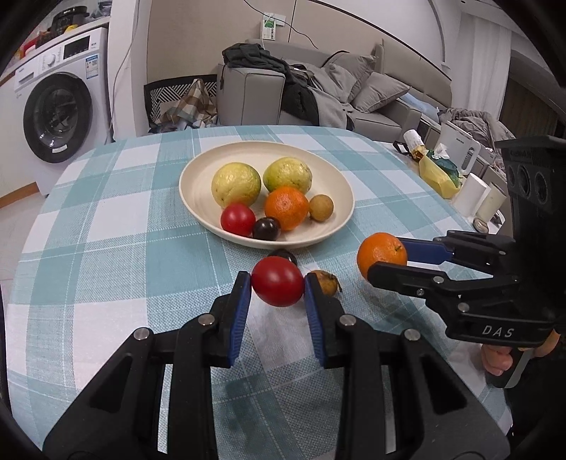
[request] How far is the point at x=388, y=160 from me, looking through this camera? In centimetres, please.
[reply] Close to 42.1 centimetres.
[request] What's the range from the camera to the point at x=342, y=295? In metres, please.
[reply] Looks like 0.173 metres.
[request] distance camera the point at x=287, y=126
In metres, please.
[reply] That's 0.458 metres.
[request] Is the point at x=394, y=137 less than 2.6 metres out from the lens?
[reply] Yes
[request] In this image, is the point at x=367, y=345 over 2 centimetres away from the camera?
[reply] Yes
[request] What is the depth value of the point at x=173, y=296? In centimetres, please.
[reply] Estimated at 15.0 centimetres.
